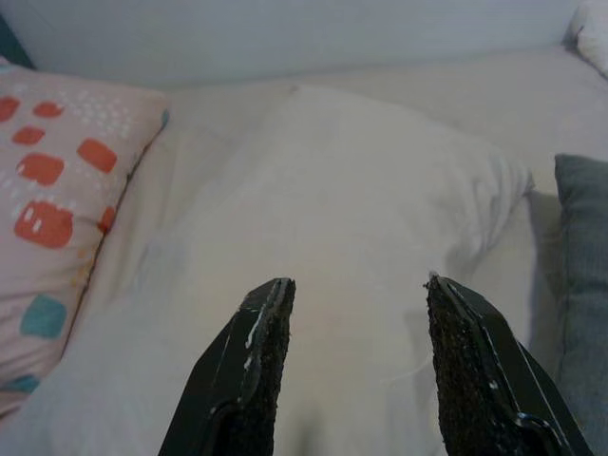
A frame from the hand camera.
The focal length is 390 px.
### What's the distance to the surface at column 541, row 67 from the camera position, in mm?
841 millimetres.

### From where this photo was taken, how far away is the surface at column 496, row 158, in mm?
478 millimetres.

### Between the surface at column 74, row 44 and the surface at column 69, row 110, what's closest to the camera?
The surface at column 69, row 110.

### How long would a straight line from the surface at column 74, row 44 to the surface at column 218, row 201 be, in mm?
792 millimetres.

